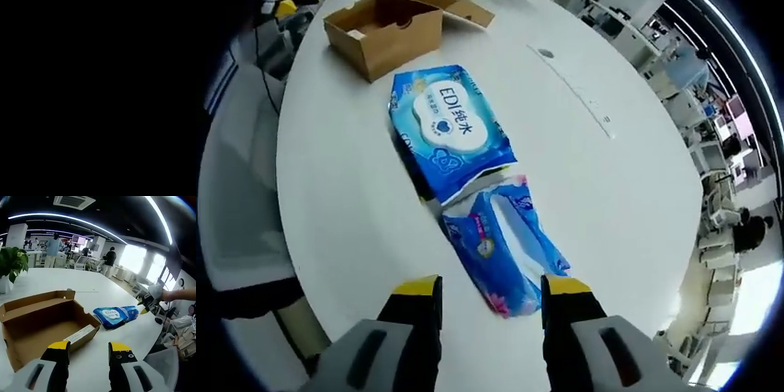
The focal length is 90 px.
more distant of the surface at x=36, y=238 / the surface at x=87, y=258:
The surface at x=36, y=238
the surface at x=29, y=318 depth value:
0.20 m
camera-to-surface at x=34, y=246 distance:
3.11 m
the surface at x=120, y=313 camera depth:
0.47 m
